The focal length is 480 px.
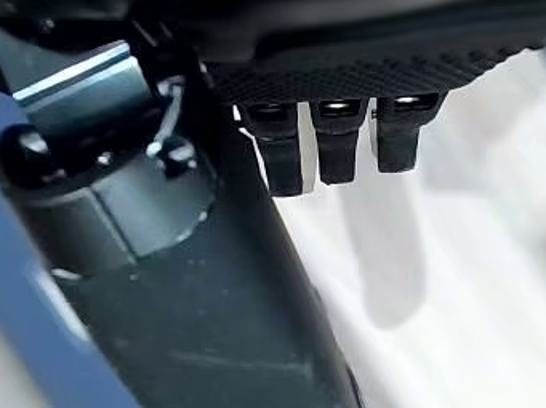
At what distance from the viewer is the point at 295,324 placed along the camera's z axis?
7.0cm

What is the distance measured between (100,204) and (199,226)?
1.2 cm

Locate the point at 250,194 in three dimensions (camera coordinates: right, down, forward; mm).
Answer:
(-3, -1, 66)

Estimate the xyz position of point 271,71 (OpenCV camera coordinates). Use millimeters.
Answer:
(0, -19, 70)

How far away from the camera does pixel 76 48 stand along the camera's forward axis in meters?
0.060

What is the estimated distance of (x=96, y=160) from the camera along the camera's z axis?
0.202 ft

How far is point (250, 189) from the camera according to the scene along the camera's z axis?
66 millimetres

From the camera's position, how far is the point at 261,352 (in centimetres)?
6.8

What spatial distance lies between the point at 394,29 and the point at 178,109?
0.088 ft

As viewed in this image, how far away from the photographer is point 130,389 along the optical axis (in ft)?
0.227

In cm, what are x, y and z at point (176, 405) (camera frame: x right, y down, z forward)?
(-1.4, 3.0, 7.0)

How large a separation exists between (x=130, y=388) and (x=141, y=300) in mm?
17

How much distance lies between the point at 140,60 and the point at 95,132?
0.010m

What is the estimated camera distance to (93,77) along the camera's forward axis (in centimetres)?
5.9

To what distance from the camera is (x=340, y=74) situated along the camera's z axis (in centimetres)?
7.2

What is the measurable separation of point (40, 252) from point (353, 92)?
0.170 ft

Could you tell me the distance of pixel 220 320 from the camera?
6.4 centimetres

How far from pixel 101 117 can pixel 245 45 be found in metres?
0.020
